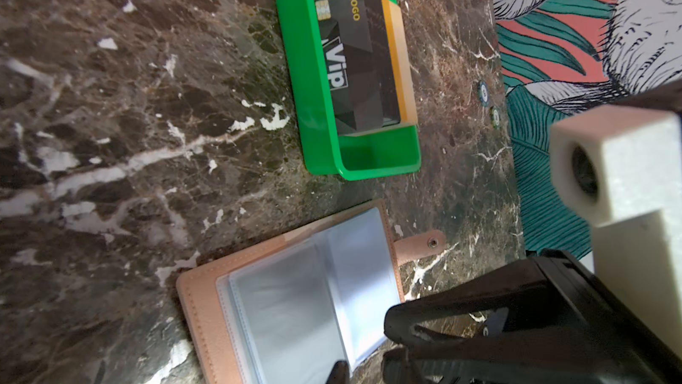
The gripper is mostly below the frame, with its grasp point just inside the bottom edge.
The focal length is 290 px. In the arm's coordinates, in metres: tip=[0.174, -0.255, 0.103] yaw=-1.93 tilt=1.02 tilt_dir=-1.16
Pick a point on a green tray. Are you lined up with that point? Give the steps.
Green tray: at (382, 153)
Spot straight below the gripper: (246, 336)
Offset right in the picture ≈ 0.109 m
Offset up in the picture ≈ 0.122 m
Picture right, in the arm's axes = (cos(yaw), sin(yaw)) = (cos(-1.93), sin(-1.93)) = (-0.352, -0.936)
Picture up, in the arm's axes = (-sin(yaw), cos(yaw)) = (0.936, -0.352)
Move = offset right * picture right + offset up * picture up = 0.109 * (-0.352, -0.936) + 0.122 * (0.936, -0.352) = (0.076, -0.145) m
New position = tip + move = (0.174, -0.255) + (0.076, -0.145) = (0.250, -0.400) m
Length of the move = sqrt(0.076^2 + (-0.145)^2) = 0.164 m
Lined up (within 0.02 m)? 0.164 >= 0.02, so no
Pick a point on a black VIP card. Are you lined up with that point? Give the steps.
Black VIP card: at (348, 4)
Spot straight below the gripper: (246, 336)
Offset right in the picture ≈ 0.036 m
Offset up in the picture ≈ 0.188 m
Picture right, in the arm's axes = (cos(yaw), sin(yaw)) = (cos(-1.93), sin(-1.93)) = (-0.352, -0.936)
Picture up, in the arm's axes = (-sin(yaw), cos(yaw)) = (0.936, -0.352)
Move = offset right * picture right + offset up * picture up = 0.036 * (-0.352, -0.936) + 0.188 * (0.936, -0.352) = (0.163, -0.100) m
New position = tip + move = (0.174, -0.255) + (0.163, -0.100) = (0.337, -0.355) m
Length of the move = sqrt(0.163^2 + (-0.100)^2) = 0.191 m
Lined up (within 0.02 m)? 0.191 >= 0.02, so no
